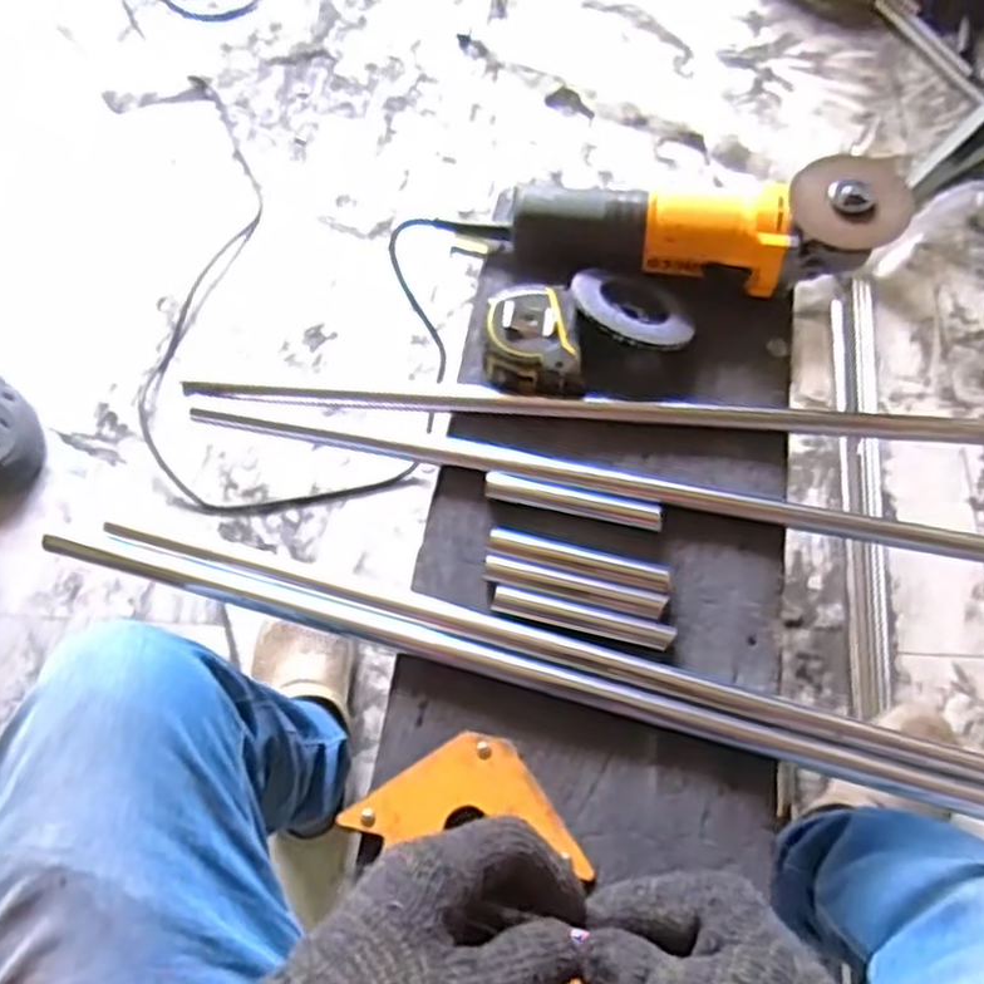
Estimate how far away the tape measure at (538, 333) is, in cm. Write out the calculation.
Edge pixels: (532, 284), (532, 394)
Physical size ≈ 8.1 cm
Size in the image = 394 - 284 = 110 px
Focal length ≈ 900 px
Distance = focal length · physical size / size in the image = 900 · 8.1 / 110 = 66.3 cm
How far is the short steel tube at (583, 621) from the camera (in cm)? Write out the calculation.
Edge pixels: (492, 597), (674, 640)
Physical size ≈ 12.4 cm
Size in the image = √((674 - 492)² + (640 - 597)²) = 187 px
Distance = focal length · physical size / size in the image = 900 · 12.4 / 187 = 59.7 cm
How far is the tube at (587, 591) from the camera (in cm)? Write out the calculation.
Edge pixels: (485, 566), (667, 609)
Physical size ≈ 12.4 cm
Size in the image = √((667 - 485)² + (609 - 566)²) = 187 px
Distance = focal length · physical size / size in the image = 900 · 12.4 / 187 = 59.7 cm
